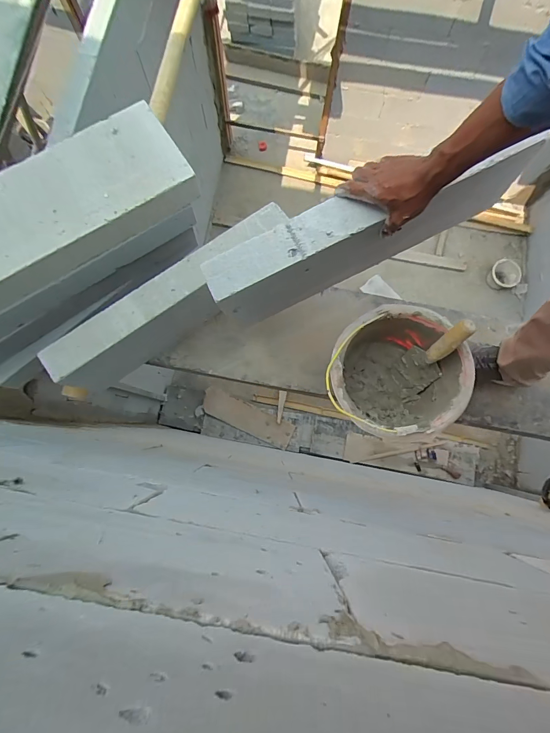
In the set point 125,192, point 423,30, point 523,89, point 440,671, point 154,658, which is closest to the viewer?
point 154,658

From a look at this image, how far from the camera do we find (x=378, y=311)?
746 millimetres

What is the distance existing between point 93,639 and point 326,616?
15.7 centimetres

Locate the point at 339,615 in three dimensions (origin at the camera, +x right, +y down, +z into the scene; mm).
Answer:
(49, 188, 263)

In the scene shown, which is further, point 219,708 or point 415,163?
point 415,163

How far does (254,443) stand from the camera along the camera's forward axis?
245.0cm

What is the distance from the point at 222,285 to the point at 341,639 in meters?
0.486

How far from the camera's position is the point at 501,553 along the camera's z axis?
601 mm

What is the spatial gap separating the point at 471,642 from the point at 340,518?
36.7 centimetres

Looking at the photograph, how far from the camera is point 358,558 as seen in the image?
418 mm

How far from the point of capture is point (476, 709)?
0.195 meters

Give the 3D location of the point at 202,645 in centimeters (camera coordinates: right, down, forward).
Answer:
(-4.2, 16.3, 20.4)

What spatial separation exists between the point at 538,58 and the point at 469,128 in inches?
3.59

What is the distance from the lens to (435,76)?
215.1cm

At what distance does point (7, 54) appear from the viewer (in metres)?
1.072

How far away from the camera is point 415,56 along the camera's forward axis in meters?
2.073

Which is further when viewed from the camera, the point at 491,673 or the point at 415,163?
the point at 415,163

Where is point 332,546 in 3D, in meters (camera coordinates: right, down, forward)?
(0.074, 0.230, 0.446)

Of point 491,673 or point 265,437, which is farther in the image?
point 265,437

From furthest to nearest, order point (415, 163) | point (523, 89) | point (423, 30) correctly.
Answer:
point (423, 30)
point (415, 163)
point (523, 89)

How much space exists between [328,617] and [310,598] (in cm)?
3.2

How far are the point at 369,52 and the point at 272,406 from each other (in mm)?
2308

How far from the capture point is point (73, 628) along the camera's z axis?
0.196m
